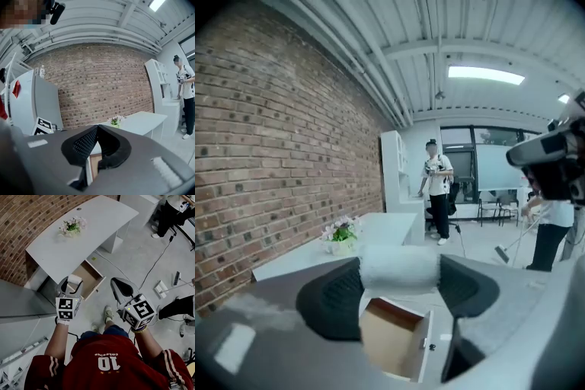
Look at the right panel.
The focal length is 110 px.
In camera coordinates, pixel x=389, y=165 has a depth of 1.73 m.
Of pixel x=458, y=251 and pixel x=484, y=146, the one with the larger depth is pixel x=484, y=146.
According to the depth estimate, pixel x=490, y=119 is 1.97 m from the camera.
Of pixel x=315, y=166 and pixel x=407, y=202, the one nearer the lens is pixel x=315, y=166.
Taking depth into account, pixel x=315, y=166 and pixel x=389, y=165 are 1.14 m apart.
